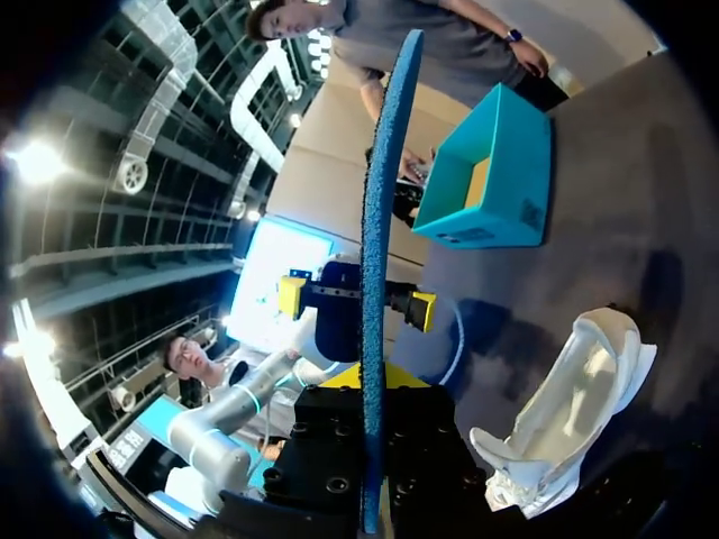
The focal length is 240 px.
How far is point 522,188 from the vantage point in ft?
1.031

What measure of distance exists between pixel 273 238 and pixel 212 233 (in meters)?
4.637

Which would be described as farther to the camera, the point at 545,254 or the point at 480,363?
the point at 480,363

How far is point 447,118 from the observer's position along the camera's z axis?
6.118 ft

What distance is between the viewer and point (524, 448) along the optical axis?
0.168 meters

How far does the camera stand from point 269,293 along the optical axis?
5.757 feet

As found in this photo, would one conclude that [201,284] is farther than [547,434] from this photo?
Yes

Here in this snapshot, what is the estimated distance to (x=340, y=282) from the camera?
9.87 inches

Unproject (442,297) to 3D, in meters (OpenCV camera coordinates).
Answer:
(0.192, 0.060, 0.662)

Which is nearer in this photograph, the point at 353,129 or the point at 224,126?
the point at 353,129

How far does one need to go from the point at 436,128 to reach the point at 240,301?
2.317 meters

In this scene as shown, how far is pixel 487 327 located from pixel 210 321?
6.924 metres

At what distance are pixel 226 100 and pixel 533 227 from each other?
15.670 ft

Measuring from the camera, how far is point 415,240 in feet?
6.697

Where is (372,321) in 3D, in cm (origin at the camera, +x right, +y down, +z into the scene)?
(-0.1, 1.4, 7.1)

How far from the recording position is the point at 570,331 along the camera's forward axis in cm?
22.8

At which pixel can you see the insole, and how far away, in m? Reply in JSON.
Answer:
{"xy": [376, 248], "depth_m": 0.068}

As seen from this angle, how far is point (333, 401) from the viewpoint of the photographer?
0.077m
